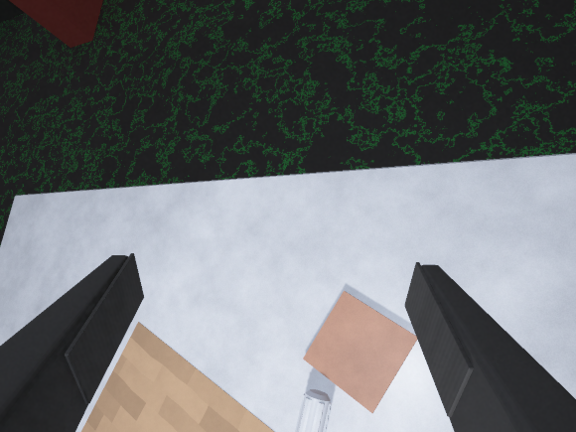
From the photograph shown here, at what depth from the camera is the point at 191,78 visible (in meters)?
1.530

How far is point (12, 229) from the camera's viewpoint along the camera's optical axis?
54.2 cm

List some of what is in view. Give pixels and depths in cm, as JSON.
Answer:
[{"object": "tile", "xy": [360, 351], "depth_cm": 29.2}]

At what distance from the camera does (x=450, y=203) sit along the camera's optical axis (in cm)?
30.6

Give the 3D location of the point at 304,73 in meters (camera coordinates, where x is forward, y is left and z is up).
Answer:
(1.301, -0.057, 0.497)

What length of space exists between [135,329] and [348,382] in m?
0.244

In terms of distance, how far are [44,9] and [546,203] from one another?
222.0 centimetres

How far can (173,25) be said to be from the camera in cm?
168.4

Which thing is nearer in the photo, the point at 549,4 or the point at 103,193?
the point at 103,193

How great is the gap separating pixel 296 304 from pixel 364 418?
10.8 cm

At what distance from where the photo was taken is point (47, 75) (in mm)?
2010

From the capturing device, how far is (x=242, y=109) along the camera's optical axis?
1.366m

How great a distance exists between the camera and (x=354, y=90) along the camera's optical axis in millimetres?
1200

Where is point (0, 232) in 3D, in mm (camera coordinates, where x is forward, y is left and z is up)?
(1763, 1431, -85)

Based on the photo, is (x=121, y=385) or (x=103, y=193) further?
(x=103, y=193)

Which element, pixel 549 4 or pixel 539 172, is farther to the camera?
pixel 549 4

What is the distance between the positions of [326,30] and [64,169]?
133.0cm

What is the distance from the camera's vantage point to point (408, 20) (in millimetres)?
1199
